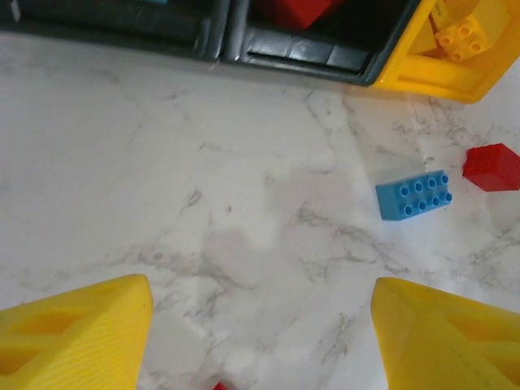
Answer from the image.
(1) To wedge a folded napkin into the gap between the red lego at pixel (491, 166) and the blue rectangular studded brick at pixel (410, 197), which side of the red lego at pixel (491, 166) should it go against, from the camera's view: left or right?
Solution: Left
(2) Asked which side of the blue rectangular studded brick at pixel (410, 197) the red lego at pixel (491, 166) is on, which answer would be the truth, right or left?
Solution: Right
